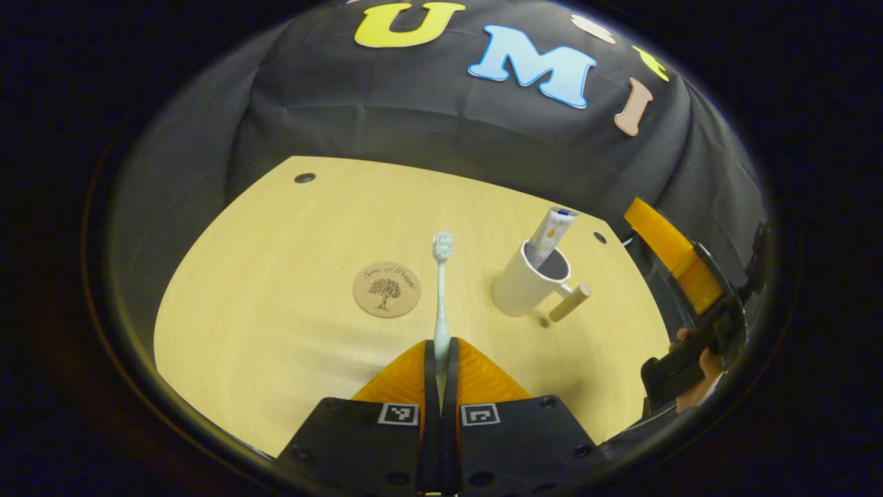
Does the round cork coaster at (384, 284) stretch wider than 0.2 metres? Write 1 for yes and 0 for no.
=> 0
How far is the white cup at (522, 285) from me, looking through this camera (metres)? Reply in plain English.
=> About 0.298 metres from the camera.
